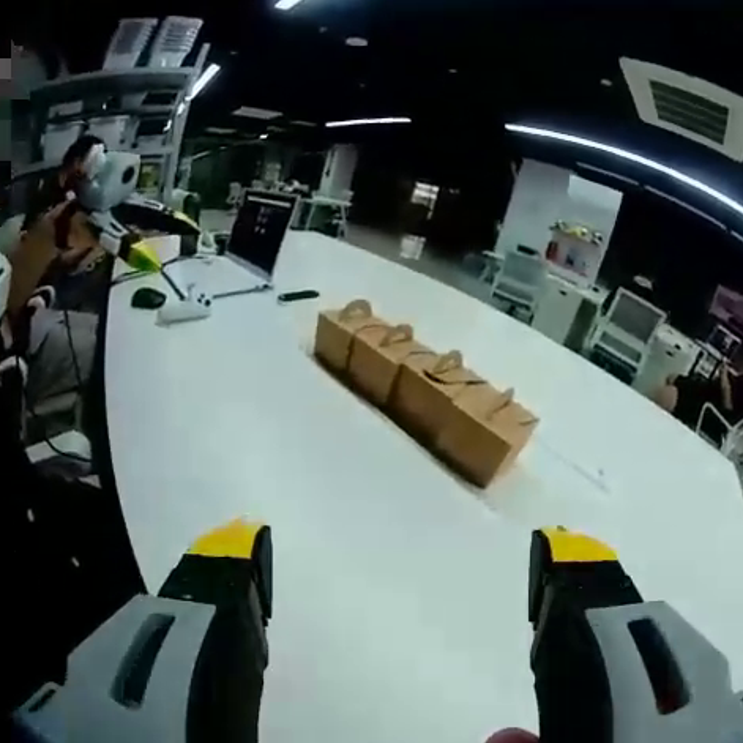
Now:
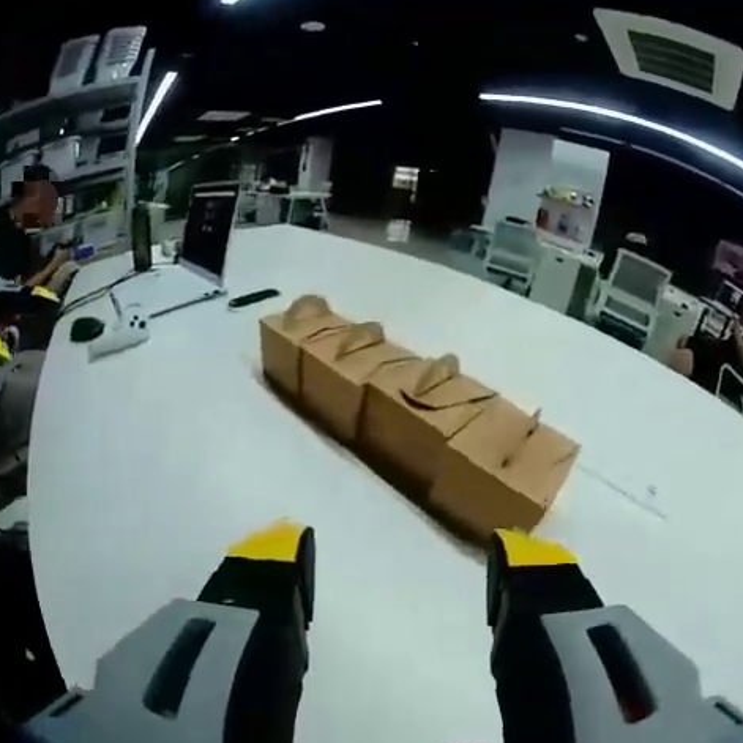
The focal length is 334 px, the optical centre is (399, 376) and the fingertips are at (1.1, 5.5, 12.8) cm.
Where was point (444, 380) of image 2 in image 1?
[452, 368]
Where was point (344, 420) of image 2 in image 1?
[381, 389]
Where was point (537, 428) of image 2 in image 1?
[509, 403]
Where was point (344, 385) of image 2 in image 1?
[385, 364]
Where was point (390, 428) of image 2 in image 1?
[414, 395]
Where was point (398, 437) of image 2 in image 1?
[419, 401]
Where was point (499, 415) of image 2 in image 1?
[486, 392]
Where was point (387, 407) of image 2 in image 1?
[413, 380]
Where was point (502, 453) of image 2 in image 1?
[487, 413]
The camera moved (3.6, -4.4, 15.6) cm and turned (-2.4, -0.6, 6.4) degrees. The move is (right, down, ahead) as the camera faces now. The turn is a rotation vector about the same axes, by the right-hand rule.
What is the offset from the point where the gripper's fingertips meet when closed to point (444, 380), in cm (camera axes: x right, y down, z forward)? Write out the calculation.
Same point in image 1: (452, 368)
Lens distortion: small
With the camera's turn undone = (452, 368) rotated by (2.4, 0.6, -6.4) degrees = (454, 348)
Parallax in y = 348 − 380 = -32 px
Pixels from centre = 348 − 376 = -28 px
Depth = (focal length × move down − pixels from centre × move ahead) / parallax = (334 × (-4.4) − (-28) × 15.6) / (-32) = (-1469.6 − (-436.8)) / (-32) = -1032.8 / (-32) = 32.3 cm
Right of the camera = (x − centre x) × depth / focal length = (444 − 399) × 32.3 / 334 = 4.4 cm
Down from the camera = (y − centre y) × depth / focal length = (380 − 376) × 32.3 / 334 = 0.4 cm
From the fingertips = (right, down, depth) − fingertips = (4.4, 0.4, 32.3) − (1.1, 5.5, 12.8) = (3.3, -5.1, 19.5) cm
Between the fingers? no
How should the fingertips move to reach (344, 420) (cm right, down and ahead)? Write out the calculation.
Same point in image 1: (381, 389)
Lens distortion: small
With the camera's turn undone = (381, 389) rotated by (2.4, 0.6, -6.4) degrees = (385, 377)
Parallax in y = 377 − 420 = -43 px
Pixels from centre = 377 − 376 = 1 px
Depth = (focal length × move down − pixels from centre × move ahead) / parallax = (334 × (-4.4) − 1 × 15.6) / (-43) = (-1469.6 − 15.6) / (-43) = -1485.2 / (-43) = 34.5 cm
Right of the camera ≈ -5.8 cm
Down from the camera ≈ 4.7 cm
From the fingertips = (right, down, depth) − fingertips = (-5.8, 4.7, 34.5) − (1.1, 5.5, 12.8) = (-6.9, -0.8, 21.7) cm
Between the fingers? no
